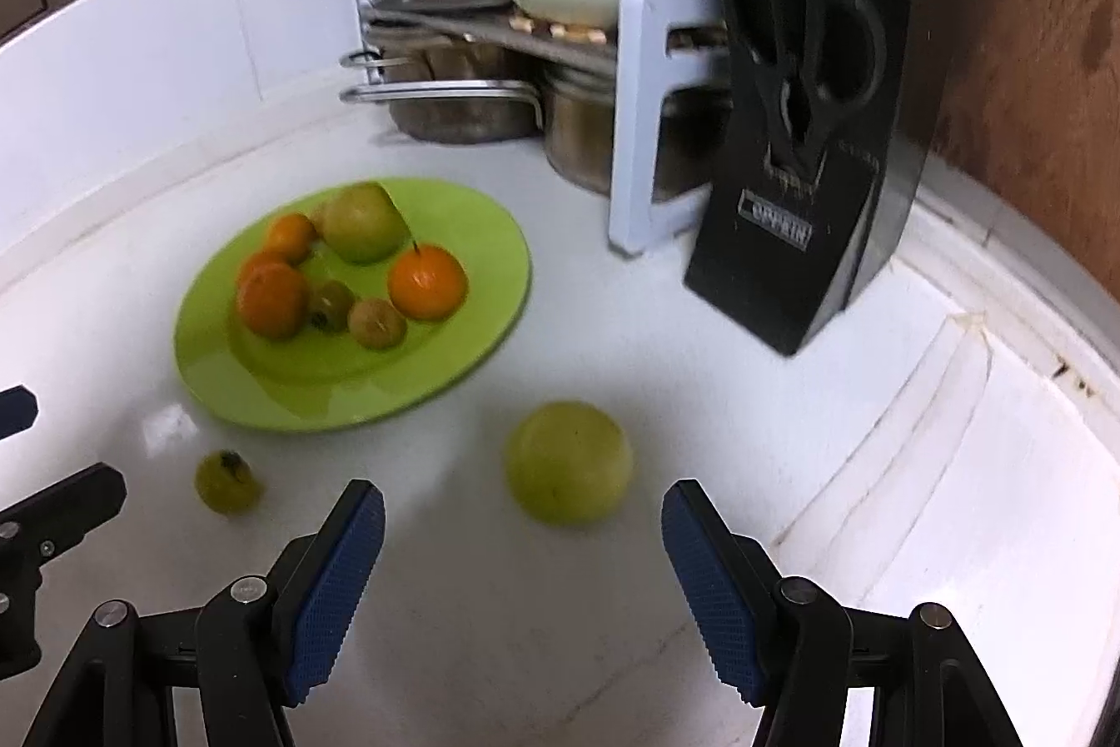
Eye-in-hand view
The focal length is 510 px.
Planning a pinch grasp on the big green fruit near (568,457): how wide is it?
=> around 4.7 cm
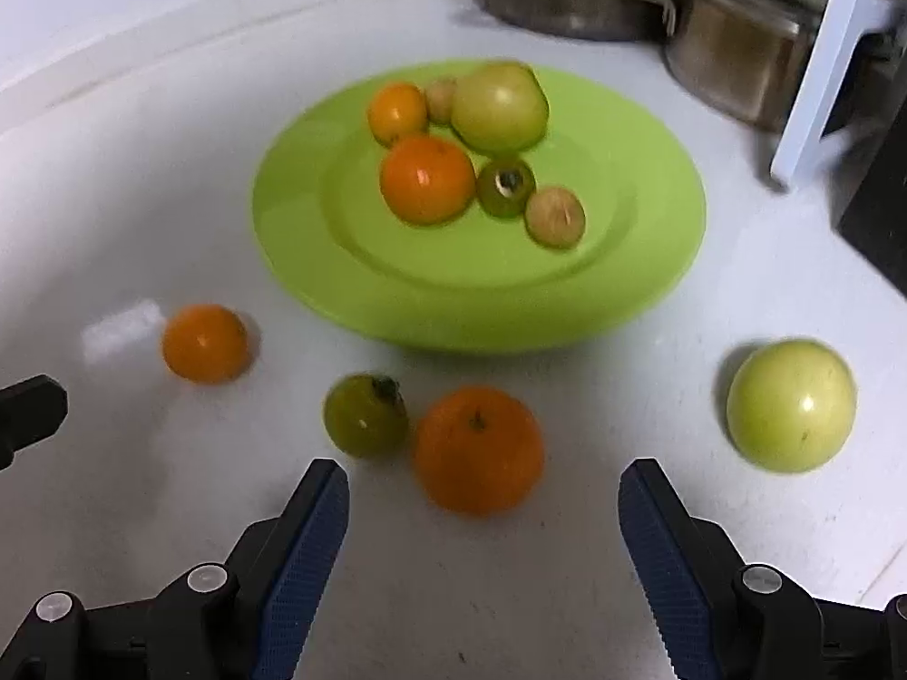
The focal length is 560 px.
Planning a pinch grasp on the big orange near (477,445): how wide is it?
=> around 3.9 cm
